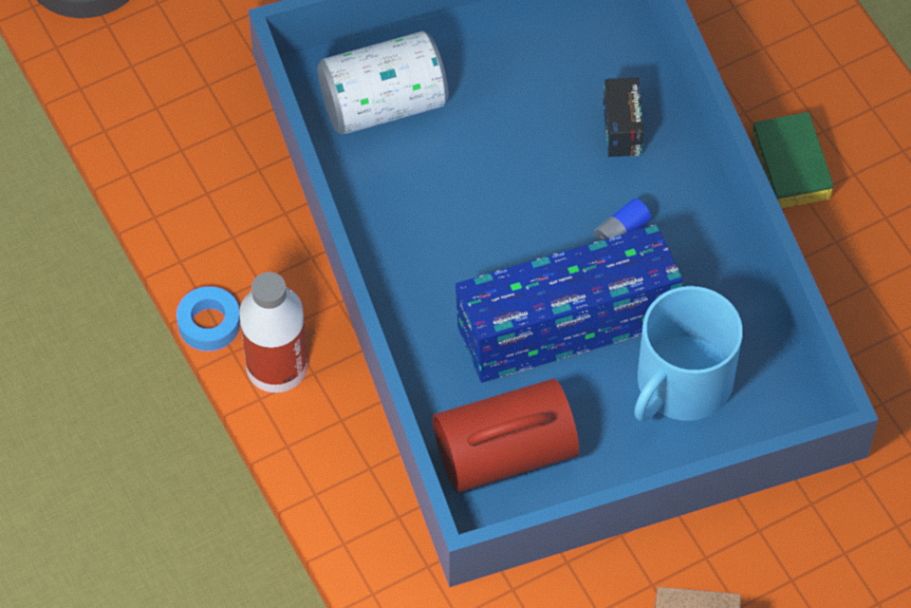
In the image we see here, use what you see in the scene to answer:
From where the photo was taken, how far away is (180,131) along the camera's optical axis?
285.4cm

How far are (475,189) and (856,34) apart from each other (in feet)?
1.365

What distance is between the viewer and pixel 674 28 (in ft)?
9.378

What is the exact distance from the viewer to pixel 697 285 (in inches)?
108.97

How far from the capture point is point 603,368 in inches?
107.26

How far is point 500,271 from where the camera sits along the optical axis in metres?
2.696

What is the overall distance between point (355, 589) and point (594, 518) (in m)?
0.221

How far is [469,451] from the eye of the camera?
2606 millimetres

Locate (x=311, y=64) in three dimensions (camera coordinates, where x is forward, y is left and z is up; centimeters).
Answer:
(289.0, 14.0, 23.4)

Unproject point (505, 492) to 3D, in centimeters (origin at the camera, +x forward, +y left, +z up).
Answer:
(266.2, -4.5, -16.9)

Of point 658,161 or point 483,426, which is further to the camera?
point 658,161

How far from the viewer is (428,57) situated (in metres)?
2.806

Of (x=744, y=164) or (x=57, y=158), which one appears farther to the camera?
(x=57, y=158)

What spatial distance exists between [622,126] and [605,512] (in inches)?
16.11

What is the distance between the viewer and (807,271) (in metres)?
2.692

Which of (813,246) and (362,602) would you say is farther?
(813,246)

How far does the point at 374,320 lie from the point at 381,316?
0.085 meters
